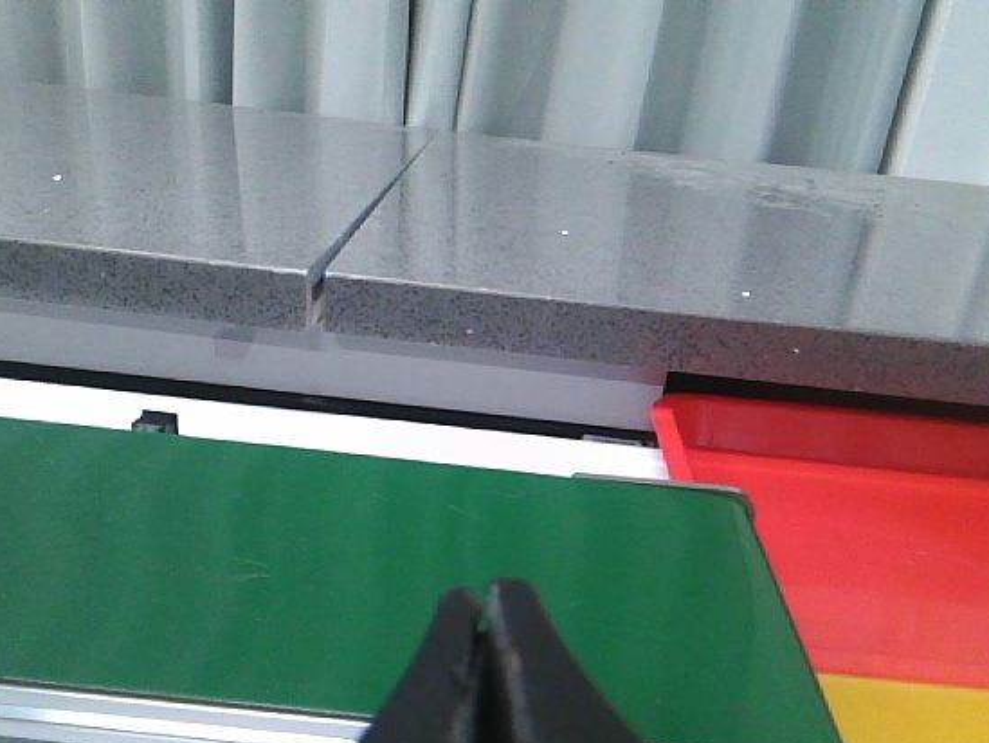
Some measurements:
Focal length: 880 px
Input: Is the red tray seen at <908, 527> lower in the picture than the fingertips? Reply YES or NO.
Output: NO.
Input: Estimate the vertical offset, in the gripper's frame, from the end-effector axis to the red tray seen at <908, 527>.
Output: Go 16.4 cm down.
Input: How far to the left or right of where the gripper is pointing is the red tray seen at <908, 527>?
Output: Just about 24.0 cm right.
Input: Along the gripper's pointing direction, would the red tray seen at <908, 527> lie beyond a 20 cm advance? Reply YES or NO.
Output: YES
